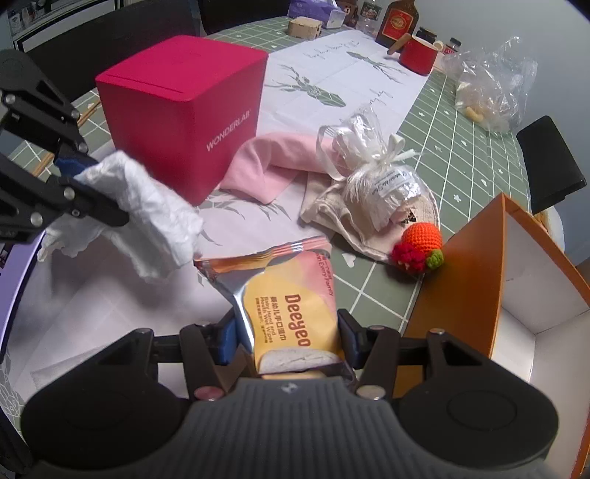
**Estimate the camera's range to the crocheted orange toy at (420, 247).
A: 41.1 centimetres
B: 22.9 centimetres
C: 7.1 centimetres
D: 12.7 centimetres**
B

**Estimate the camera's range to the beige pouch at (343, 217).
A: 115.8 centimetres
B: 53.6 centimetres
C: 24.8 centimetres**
C

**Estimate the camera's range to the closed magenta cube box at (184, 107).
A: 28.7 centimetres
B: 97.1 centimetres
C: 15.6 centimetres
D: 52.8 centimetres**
C

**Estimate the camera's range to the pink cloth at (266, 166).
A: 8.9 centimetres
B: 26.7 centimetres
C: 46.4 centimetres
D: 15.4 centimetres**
B

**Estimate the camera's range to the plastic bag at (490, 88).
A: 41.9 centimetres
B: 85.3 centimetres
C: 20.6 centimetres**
A

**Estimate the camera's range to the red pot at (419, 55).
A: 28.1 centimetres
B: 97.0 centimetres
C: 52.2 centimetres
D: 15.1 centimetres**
C

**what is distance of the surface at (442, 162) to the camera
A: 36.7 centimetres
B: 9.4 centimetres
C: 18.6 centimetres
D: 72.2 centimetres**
A

